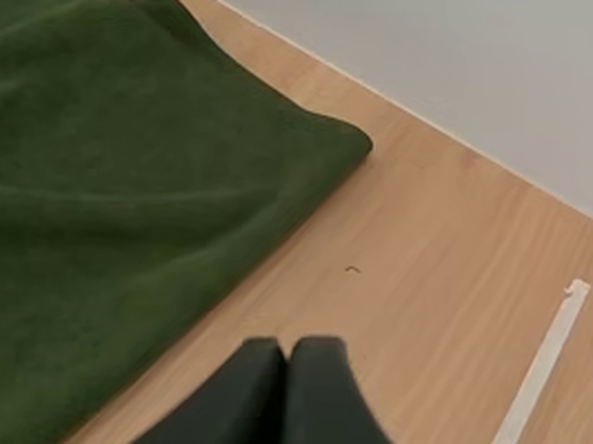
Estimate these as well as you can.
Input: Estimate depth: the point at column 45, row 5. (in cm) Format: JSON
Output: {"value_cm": 62.8}
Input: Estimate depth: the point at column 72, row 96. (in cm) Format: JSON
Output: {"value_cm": 57.9}
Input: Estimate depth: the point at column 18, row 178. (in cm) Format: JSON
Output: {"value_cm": 53.3}
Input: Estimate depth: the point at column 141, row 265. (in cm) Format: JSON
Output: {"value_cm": 50.7}
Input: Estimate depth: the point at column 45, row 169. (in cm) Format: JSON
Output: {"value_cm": 53.9}
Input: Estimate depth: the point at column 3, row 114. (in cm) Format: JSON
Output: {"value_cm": 55.4}
